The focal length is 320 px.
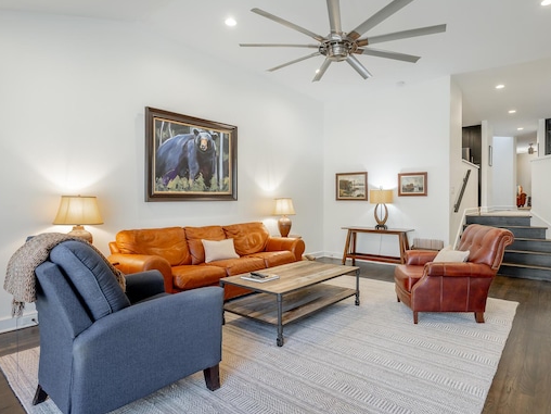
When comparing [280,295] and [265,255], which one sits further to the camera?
[265,255]

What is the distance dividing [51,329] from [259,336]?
1.58 meters

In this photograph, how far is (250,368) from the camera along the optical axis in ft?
7.57

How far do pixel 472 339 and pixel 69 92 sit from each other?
4.58 m

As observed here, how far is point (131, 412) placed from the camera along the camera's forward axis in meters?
1.86

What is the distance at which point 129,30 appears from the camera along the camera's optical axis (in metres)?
4.03

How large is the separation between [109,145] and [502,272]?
592cm

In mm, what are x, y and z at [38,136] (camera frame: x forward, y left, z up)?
(3396, 2326, 693)

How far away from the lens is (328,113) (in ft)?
22.8

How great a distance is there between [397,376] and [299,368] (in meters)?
0.67

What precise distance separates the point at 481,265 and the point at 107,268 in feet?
9.94

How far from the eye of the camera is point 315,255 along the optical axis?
6.76 m

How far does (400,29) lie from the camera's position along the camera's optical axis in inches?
150

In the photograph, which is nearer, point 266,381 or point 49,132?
point 266,381

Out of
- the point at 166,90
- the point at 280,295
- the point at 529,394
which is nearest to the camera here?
the point at 529,394

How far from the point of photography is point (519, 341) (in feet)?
8.49

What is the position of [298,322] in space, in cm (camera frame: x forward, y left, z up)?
(317, -24, -114)

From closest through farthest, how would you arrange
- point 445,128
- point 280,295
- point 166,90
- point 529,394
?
1. point 529,394
2. point 280,295
3. point 166,90
4. point 445,128

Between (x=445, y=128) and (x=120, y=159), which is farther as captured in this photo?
(x=445, y=128)

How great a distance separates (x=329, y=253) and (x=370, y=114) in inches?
117

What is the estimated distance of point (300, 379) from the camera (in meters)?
2.13

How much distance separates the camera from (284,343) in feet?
8.81

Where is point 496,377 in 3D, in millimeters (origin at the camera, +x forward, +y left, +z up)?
(2069, -1497, -1153)
